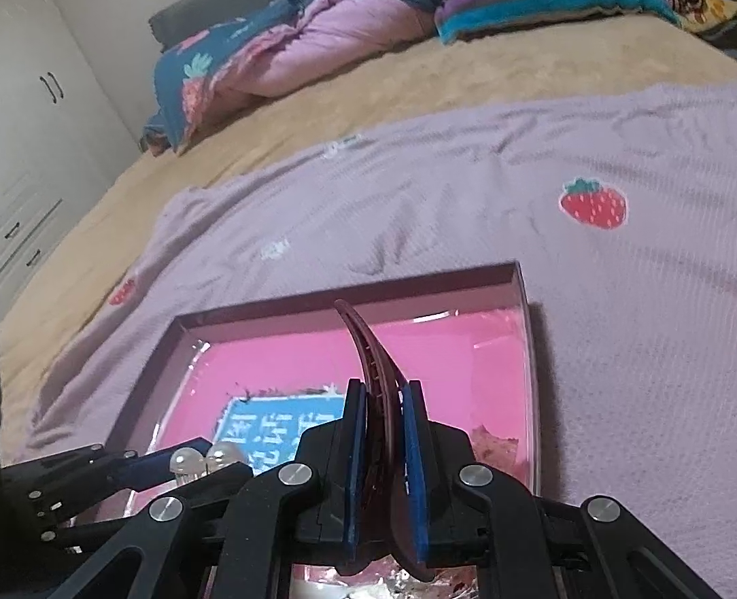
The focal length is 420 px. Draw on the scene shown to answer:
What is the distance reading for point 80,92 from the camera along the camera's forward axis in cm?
200.1

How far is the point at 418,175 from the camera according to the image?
435mm

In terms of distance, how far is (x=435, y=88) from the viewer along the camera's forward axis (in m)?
0.67

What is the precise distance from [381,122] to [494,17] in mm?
515

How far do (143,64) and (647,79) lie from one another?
2.68 meters

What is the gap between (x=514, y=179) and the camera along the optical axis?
1.206ft

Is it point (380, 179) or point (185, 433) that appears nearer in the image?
point (185, 433)

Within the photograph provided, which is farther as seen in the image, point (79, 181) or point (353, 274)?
point (79, 181)

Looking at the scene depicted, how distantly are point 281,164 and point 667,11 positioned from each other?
3.326 ft

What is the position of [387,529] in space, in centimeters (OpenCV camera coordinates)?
(0.5, 6.3, 10.2)

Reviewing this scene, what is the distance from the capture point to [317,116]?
0.81 m

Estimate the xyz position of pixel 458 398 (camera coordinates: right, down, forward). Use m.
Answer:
(0.053, 0.059, 0.240)

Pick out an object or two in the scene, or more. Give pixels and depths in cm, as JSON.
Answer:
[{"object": "box", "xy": [442, 279], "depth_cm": 27.2}, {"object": "dark maroon curved hair clip", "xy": [367, 347], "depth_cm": 13.0}, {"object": "tan bed", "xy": [387, 96], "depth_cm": 72.6}]

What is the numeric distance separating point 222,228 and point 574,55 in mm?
657

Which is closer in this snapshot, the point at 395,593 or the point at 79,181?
the point at 395,593

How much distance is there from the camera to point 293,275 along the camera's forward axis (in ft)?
1.28

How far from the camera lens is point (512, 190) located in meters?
0.36

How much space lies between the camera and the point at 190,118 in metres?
1.13
